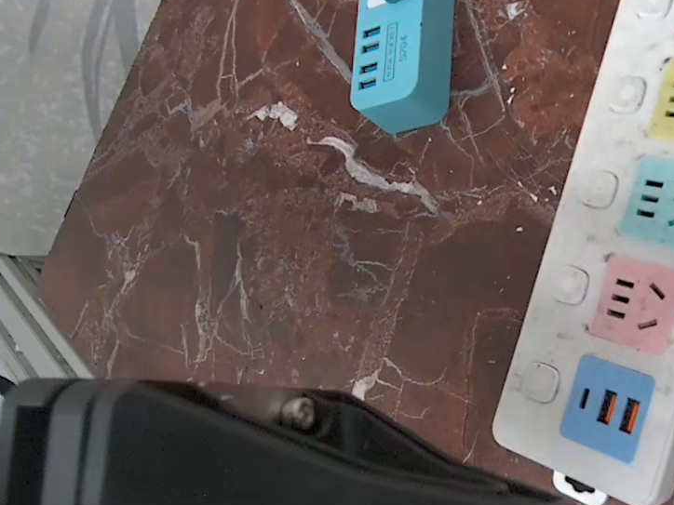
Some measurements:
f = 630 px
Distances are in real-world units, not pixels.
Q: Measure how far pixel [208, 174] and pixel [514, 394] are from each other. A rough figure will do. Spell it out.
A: Thirty-three centimetres
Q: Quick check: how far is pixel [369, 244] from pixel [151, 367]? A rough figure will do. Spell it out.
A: Twenty-one centimetres
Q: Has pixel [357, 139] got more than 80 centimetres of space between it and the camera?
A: Nope
